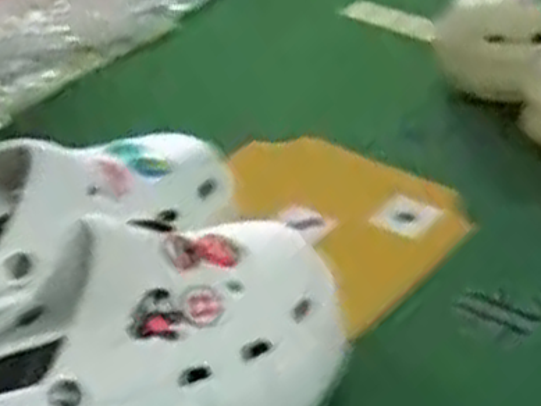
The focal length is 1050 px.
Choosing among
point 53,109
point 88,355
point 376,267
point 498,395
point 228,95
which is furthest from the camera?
point 228,95

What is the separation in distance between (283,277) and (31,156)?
6.84 inches

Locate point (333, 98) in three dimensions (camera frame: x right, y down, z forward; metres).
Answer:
(0.079, -0.131, 1.317)

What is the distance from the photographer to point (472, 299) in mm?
654

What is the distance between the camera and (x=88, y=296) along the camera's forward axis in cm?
55.0

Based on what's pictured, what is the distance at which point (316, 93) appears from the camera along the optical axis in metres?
1.30

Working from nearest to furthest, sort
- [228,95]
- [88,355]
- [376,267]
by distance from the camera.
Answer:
[88,355], [376,267], [228,95]

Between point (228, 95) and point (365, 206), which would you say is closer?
point (365, 206)

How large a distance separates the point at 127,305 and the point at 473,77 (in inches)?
16.33

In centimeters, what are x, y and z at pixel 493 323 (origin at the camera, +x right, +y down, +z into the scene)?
(13.9, 7.5, 64.7)

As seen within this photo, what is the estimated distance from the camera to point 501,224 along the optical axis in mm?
723

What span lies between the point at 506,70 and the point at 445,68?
0.06m

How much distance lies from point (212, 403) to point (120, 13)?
57.1cm

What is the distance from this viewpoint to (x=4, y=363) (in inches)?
21.92

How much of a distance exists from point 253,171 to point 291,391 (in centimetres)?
23.3

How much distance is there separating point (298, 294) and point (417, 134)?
0.36m

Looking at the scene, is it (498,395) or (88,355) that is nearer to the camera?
(88,355)

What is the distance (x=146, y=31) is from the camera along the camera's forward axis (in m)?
1.01

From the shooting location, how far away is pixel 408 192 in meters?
0.76

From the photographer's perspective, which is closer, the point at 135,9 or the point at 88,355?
the point at 88,355

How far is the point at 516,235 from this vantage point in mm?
715

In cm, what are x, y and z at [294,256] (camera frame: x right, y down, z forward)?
(1.3, 3.0, 59.0)

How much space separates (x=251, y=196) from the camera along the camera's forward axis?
2.477 feet
